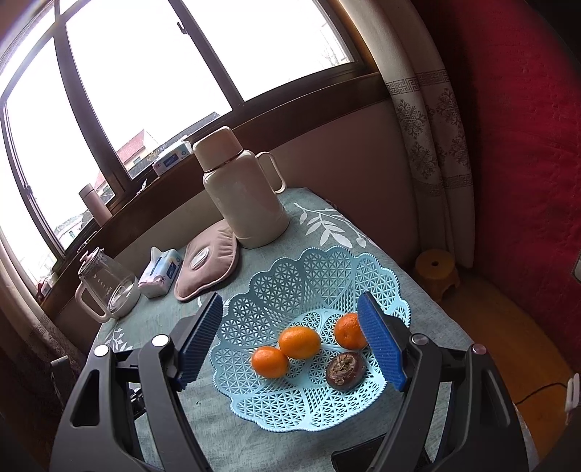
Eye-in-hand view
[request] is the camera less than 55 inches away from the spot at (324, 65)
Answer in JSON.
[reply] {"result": true}
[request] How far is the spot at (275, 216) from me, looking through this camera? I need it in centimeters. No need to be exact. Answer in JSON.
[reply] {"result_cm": 46}
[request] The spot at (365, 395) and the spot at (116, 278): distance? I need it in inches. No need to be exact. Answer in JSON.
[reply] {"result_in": 26}
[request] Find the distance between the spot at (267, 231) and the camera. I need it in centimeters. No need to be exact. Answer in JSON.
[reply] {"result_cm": 46}
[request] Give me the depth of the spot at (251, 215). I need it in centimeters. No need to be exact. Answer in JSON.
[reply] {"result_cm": 44}
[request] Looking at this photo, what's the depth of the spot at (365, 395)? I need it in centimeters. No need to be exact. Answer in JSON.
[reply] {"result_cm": 14}
